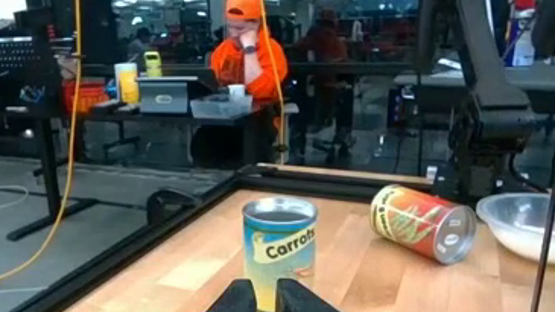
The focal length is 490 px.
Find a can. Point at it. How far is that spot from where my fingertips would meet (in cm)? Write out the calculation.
Where the fingertips would meet: pixel (261, 297), depth ≈ 11.0 cm
Can: pixel (415, 219), depth ≈ 55.8 cm
Ahead = object depth - fingertip depth = 55.8 - 11.0 = 44.8 cm
Right of the fingertips ≈ 21.7 cm
Down from the fingertips ≈ -1.0 cm
Total distance = √(ahead² + right² + down²) = √(44.8² + 21.7² + (-1.0)²) = 49.8 cm
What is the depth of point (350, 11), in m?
3.315
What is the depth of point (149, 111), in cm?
225.2
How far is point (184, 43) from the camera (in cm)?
373.5
